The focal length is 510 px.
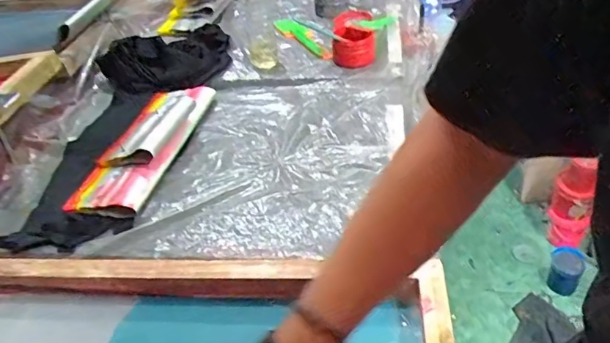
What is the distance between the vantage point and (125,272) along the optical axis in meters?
0.638

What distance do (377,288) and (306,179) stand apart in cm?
38.5

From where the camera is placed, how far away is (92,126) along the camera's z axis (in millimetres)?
1061

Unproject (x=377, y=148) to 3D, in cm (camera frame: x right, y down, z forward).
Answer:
(12.0, -3.8, 83.9)

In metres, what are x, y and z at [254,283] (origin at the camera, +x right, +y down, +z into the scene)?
(-0.061, 0.135, 0.614)

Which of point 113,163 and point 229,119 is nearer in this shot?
point 113,163

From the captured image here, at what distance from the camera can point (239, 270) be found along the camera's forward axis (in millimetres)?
617

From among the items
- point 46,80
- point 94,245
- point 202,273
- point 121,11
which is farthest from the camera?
point 121,11

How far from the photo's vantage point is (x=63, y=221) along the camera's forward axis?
772mm

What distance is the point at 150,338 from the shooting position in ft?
1.919

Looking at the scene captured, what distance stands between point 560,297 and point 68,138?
150.9 centimetres

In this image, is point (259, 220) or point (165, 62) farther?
point (165, 62)

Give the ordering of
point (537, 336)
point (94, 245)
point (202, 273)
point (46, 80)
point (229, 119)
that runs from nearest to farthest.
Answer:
point (202, 273)
point (94, 245)
point (229, 119)
point (46, 80)
point (537, 336)

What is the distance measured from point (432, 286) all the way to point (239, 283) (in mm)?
228

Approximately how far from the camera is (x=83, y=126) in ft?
3.370

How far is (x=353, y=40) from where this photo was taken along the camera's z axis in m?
1.108

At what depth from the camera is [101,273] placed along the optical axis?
64.6 cm

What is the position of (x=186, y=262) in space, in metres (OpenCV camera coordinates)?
(-0.148, 0.114, 0.635)

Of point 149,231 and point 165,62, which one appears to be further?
point 165,62

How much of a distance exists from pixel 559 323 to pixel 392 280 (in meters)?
1.329

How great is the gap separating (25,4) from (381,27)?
45.92 inches

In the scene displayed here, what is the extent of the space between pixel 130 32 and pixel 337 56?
0.627m

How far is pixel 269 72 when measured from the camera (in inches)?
45.08
